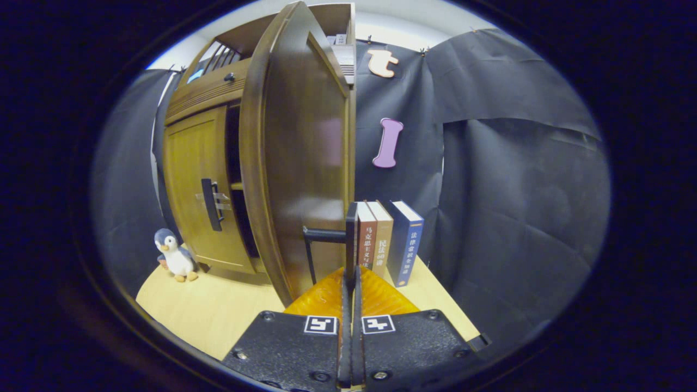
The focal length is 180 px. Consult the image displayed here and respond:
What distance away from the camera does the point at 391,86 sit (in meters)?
0.772

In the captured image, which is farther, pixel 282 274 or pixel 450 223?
pixel 450 223

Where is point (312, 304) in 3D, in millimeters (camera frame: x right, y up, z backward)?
(-21, -68, -82)

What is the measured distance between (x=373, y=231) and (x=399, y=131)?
2.385ft

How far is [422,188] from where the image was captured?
3.288ft

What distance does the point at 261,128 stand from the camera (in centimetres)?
8.0

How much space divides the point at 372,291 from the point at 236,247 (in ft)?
1.458

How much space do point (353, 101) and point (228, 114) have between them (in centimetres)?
29.1

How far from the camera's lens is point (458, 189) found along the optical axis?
2.555 feet

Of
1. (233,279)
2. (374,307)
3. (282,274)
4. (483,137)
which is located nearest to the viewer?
(374,307)

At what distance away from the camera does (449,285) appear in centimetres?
75.7

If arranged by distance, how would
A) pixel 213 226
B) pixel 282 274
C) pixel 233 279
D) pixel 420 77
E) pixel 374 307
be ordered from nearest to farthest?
pixel 374 307 < pixel 282 274 < pixel 213 226 < pixel 233 279 < pixel 420 77

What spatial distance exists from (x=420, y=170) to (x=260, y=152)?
3.331 feet

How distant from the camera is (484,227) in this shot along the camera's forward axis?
56.3 centimetres

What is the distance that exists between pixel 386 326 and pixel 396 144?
37.99 inches

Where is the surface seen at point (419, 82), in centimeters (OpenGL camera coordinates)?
(44.3, 84.9, -78.5)

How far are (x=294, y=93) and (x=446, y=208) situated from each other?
1009 mm

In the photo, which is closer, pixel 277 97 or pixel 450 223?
pixel 277 97

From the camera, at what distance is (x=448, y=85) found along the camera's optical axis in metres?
0.632

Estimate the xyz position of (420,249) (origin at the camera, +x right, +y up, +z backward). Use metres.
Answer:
(0.481, -0.377, -1.071)

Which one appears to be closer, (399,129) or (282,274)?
(282,274)

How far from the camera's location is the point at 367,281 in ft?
0.370

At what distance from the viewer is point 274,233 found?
0.338ft
